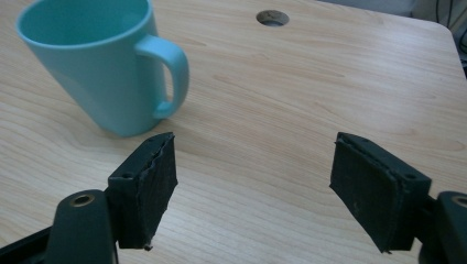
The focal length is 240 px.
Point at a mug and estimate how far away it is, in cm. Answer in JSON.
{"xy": [91, 46], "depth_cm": 13.9}
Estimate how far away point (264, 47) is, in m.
0.309
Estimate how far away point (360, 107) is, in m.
0.250
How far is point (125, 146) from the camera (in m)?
0.215
